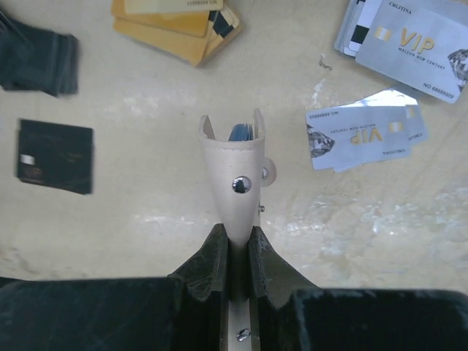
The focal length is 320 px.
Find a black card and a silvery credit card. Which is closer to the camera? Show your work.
Black card: at (55, 148), depth ≈ 32.8 cm
Silvery credit card: at (420, 47), depth ≈ 24.4 cm
Comparison: 24.4 < 32.8
Answer: silvery credit card
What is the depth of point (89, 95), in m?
0.314
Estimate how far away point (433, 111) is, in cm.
27.2
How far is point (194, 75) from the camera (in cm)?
29.6
